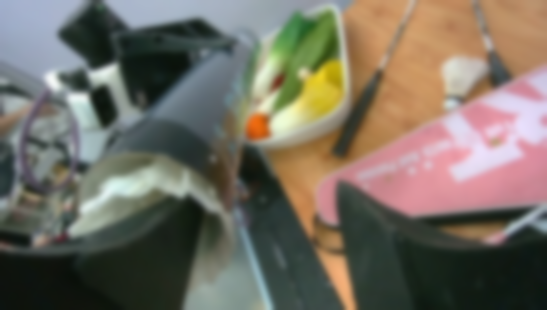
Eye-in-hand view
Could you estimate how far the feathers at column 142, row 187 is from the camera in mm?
109 mm.
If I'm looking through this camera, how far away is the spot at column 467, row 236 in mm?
377 mm.
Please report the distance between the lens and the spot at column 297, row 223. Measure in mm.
543 mm.
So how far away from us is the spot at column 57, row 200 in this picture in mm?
3599 mm.
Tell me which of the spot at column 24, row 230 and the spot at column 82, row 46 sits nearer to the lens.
The spot at column 82, row 46.
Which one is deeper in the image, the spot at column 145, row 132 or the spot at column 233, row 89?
The spot at column 233, row 89.
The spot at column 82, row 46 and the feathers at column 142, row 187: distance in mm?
323 mm.
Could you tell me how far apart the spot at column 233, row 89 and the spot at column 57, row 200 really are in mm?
4434 mm.
